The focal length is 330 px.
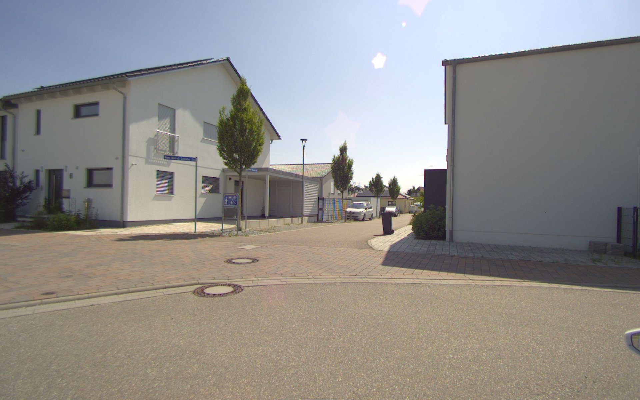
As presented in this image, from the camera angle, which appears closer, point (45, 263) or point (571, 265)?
point (45, 263)

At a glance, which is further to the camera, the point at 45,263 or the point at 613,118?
the point at 613,118

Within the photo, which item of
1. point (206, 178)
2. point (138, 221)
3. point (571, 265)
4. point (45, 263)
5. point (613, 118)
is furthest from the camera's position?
point (206, 178)

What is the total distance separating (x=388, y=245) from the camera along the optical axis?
31.6ft

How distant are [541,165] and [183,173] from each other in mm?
15615

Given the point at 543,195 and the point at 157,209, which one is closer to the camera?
the point at 543,195

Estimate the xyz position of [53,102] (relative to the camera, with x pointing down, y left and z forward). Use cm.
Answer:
(-466, 1299, 1587)

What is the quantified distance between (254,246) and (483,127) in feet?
27.5

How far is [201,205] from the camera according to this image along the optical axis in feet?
59.9

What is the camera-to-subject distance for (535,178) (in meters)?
10.5

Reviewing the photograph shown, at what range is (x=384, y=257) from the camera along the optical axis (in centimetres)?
796

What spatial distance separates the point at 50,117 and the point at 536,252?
2101 cm

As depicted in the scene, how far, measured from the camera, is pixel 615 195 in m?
9.79

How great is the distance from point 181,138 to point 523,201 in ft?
50.5

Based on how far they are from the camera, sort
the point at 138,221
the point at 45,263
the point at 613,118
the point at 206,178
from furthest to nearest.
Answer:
the point at 206,178 > the point at 138,221 > the point at 613,118 > the point at 45,263

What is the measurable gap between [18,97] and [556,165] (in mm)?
24137

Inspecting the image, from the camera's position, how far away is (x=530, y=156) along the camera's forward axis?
10.5 meters

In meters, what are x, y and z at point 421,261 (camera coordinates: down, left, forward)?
(1.31, -2.29, 7.58)

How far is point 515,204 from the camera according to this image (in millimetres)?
10695

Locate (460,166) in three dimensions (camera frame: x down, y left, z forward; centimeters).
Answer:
(-118, -473, 1127)

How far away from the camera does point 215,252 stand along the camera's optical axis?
27.1 ft

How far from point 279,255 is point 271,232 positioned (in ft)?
20.1

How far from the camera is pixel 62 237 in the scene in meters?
10.0
